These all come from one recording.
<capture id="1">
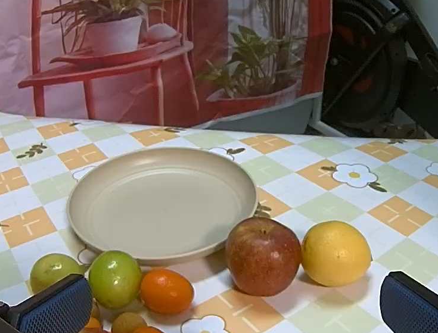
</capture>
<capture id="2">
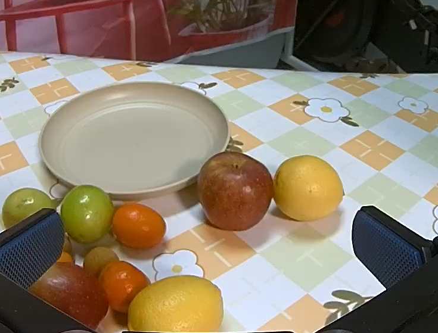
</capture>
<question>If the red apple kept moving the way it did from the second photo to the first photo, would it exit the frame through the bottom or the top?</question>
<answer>The bottom</answer>
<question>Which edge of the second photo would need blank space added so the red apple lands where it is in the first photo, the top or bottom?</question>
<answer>Top</answer>
